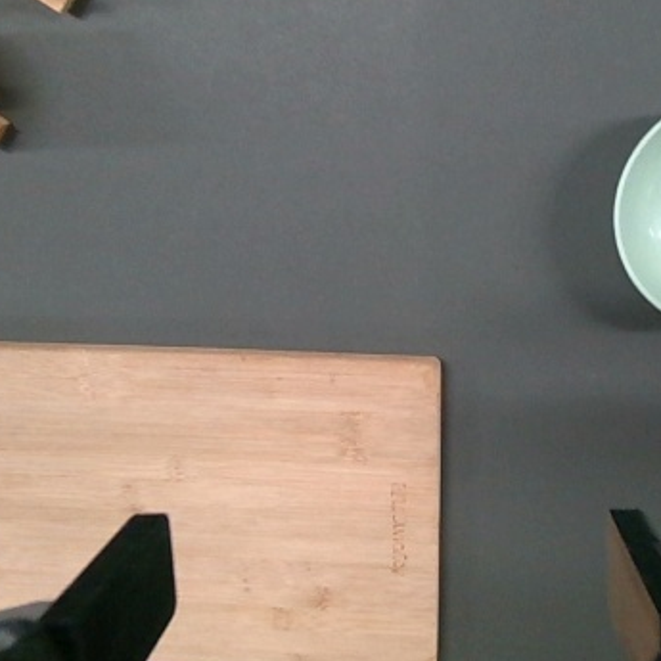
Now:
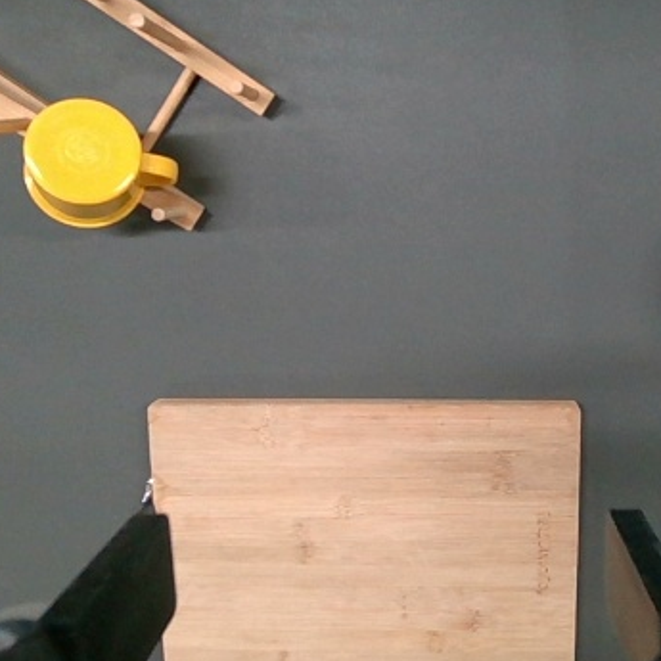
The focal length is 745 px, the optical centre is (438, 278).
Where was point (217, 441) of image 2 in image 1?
[32, 391]
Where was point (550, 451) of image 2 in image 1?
[404, 414]
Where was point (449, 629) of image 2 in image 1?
[296, 606]
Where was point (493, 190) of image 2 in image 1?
[338, 106]
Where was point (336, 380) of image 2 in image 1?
[164, 325]
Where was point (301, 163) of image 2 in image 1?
[116, 72]
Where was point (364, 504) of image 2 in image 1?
[197, 466]
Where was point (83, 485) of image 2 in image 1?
out of view
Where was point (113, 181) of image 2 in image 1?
out of view
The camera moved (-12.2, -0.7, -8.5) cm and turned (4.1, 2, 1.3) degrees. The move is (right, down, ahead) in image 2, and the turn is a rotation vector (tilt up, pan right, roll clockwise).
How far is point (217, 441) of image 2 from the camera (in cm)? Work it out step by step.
Match in image 1: (32, 391)
Lens distortion: small
Corrected for the turn = (32, 391) rotated by (-4.1, -2, -1.3) degrees = (-5, 459)
Parallax in x = -5 - 217 = -222 px
Pixels from centre = -5 - 438 = -443 px
Depth = (focal length × move right - pixels from centre × move ahead) / parallax = (745 × (-12.2) - (-443) × (-8.5)) / (-222) = (-9089 - 3765.5) / (-222) = -12854.5 / (-222) = 57.9 cm
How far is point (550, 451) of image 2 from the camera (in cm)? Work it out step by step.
Match in image 1: (404, 414)
Lens distortion: small
Corrected for the turn = (404, 414) rotated by (-4.1, -2, -1.3) degrees = (381, 471)
Parallax in x = 381 - 550 = -169 px
Pixels from centre = 381 - 438 = -57 px
Depth = (focal length × move right - pixels from centre × move ahead) / parallax = (745 × (-12.2) - (-57) × (-8.5)) / (-169) = (-9089 - 484.5) / (-169) = -9573.5 / (-169) = 56.6 cm
